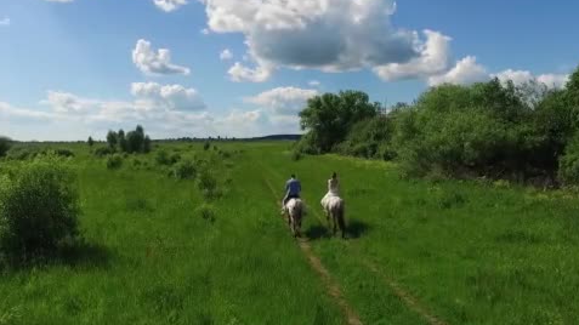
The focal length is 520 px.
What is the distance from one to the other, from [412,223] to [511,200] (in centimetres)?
690

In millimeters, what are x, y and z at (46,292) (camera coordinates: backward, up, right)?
(-12194, -3095, -5756)

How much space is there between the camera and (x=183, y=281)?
13.1 meters

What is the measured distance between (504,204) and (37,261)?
795 inches

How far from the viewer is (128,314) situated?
10752 millimetres

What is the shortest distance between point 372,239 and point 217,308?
8.58 m

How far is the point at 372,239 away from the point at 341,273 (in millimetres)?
4436

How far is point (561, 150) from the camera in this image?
36568 mm

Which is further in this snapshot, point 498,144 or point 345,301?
point 498,144

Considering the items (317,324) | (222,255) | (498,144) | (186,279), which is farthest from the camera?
(498,144)

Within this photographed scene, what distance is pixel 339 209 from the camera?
19842 millimetres

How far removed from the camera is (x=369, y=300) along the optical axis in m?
12.0

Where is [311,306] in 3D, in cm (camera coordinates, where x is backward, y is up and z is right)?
(-1139, -316, 48)

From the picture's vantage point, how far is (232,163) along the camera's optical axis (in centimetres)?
7240

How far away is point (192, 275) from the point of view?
13706 mm

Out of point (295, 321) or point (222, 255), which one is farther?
point (222, 255)

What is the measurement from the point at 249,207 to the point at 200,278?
42.8ft

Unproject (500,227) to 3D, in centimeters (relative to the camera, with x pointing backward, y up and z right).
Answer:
(-2003, -249, 809)

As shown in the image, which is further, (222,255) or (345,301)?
(222,255)

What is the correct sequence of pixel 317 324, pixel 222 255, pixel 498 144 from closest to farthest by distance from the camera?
pixel 317 324 → pixel 222 255 → pixel 498 144

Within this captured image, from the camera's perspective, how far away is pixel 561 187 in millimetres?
33021

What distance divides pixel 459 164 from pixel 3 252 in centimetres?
3133

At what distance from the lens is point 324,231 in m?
20.8
